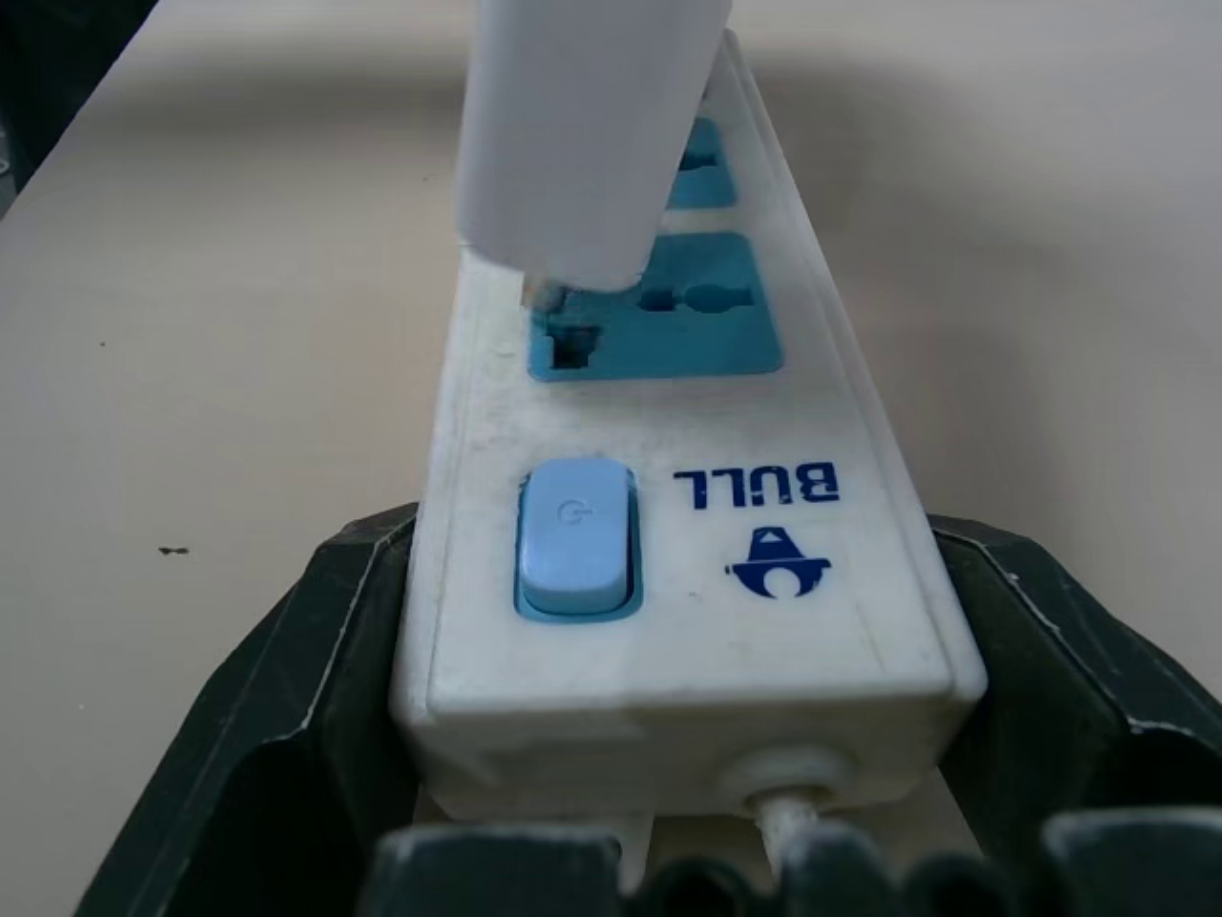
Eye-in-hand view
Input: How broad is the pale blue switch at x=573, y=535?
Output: approximately 1.2 cm
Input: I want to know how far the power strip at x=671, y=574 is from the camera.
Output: approximately 7.2 cm
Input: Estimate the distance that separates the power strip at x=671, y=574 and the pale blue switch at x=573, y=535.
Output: approximately 1.0 cm
